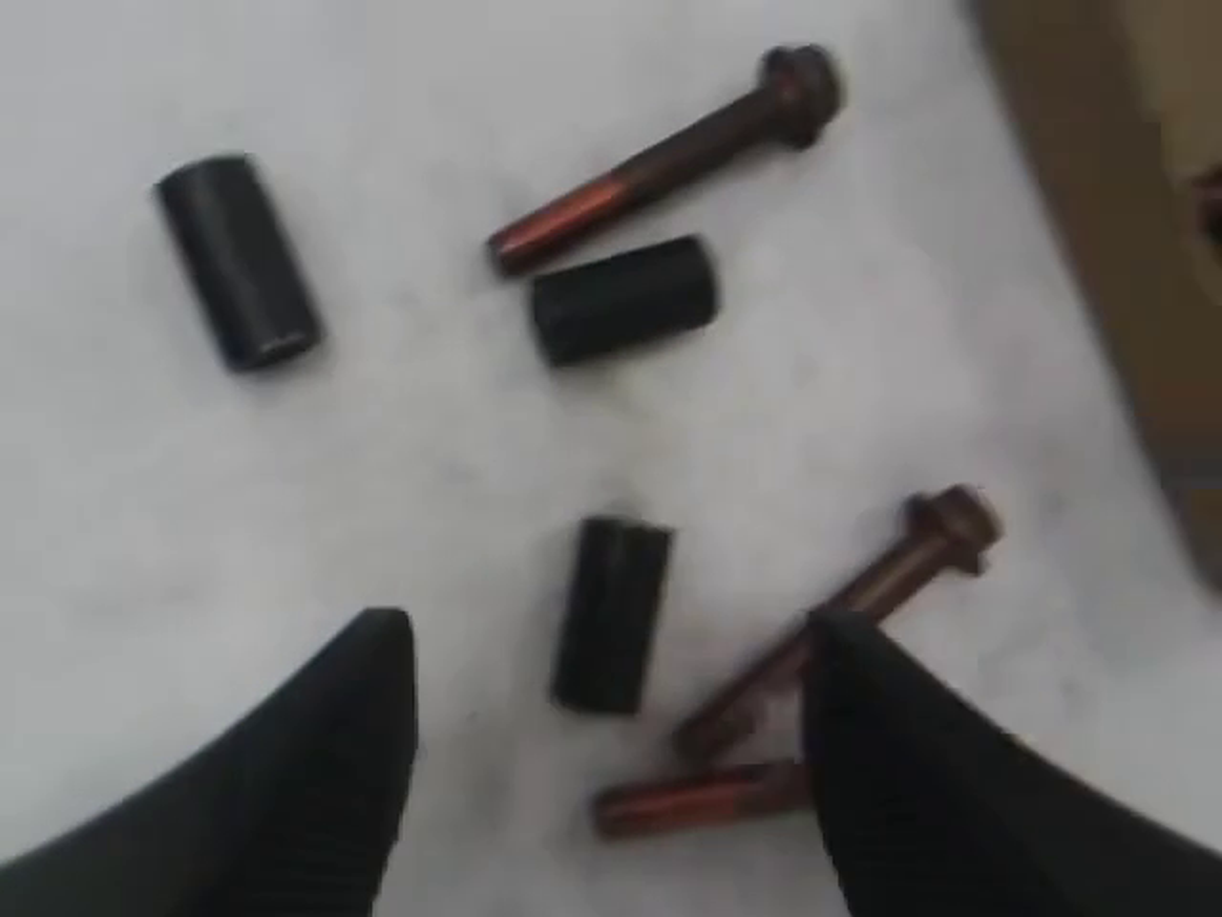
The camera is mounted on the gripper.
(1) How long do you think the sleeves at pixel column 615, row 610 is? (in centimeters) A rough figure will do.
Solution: 4 centimeters
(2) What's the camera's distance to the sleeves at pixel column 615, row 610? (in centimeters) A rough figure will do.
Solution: 17 centimeters
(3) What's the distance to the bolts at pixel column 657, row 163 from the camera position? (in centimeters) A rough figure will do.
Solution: 18 centimeters
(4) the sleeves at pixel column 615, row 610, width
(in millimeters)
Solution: 17 millimeters
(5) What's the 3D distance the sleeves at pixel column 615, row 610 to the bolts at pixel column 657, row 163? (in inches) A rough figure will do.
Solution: 3 inches
